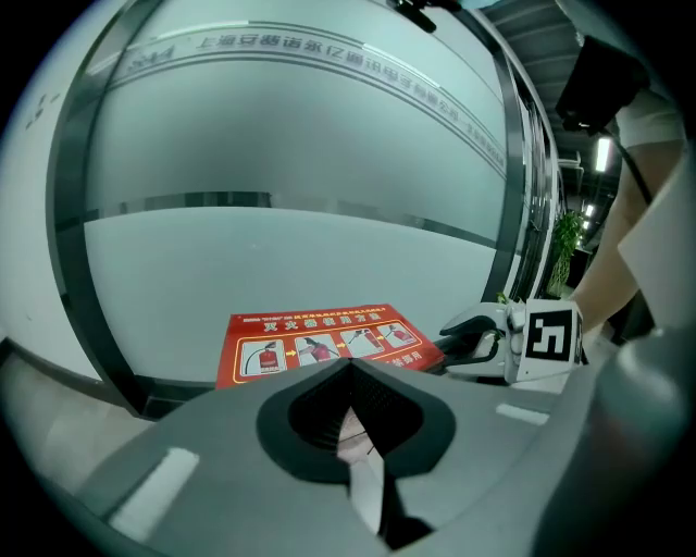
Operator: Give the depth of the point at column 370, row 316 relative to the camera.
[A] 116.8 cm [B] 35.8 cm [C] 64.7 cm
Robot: B
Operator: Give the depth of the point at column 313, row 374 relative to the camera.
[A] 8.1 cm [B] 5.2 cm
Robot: A
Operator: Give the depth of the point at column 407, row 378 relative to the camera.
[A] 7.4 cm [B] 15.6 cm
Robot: A
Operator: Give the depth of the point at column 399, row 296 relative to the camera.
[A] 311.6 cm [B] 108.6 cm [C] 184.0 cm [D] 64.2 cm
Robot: D
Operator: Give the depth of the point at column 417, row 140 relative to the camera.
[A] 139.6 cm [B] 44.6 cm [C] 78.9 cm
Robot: B
